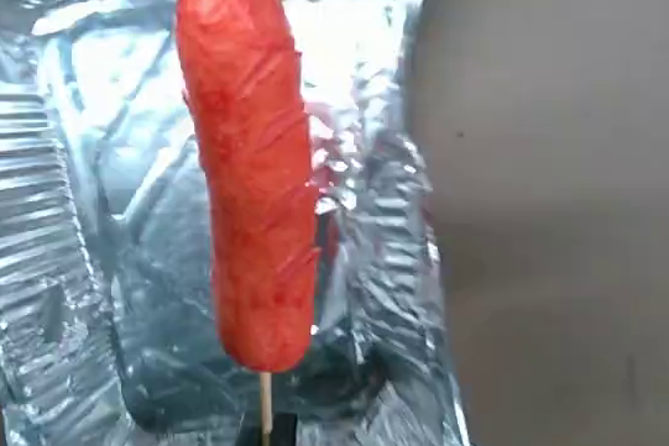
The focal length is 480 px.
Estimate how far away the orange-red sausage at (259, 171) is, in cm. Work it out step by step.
Actual size ≈ 2.7 cm
Opposite edges: (207, 179), (312, 164)
Size in pixels = √((312 - 207)² + (179 - 164)²) = 106 px
Distance = focal length · actual size / size in pixels = 480 · 2.7 / 106 = 12.2 cm
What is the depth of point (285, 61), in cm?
11.1
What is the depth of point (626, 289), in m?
0.194
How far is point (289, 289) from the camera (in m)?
0.135
